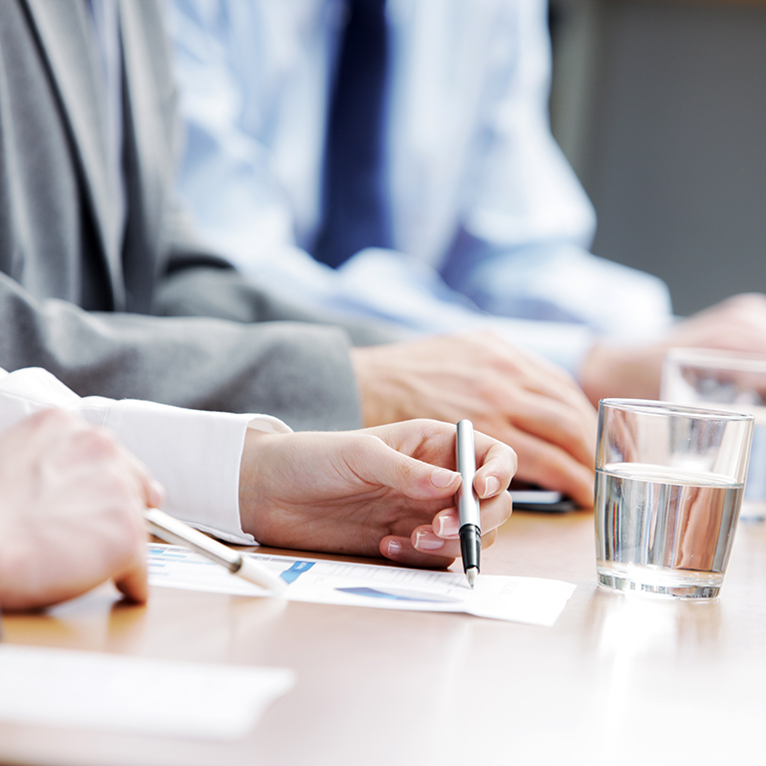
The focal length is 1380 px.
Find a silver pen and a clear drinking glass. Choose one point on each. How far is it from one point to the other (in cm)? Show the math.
Silver pen: pixel (469, 502), depth ≈ 71.9 cm
Clear drinking glass: pixel (667, 495), depth ≈ 71.7 cm
Difference across the image ≈ 10.3 cm
Depth difference = 71.9 − 71.7 = 0.2 cm
Distance = √(difference across the image² + depth difference²) = √(10.3² + 0.2²) = 10.3 cm
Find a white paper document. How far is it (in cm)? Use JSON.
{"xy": [370, 586], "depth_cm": 68.8}
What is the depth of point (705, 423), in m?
0.738
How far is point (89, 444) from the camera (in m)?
0.621
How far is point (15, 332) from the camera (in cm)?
87.2
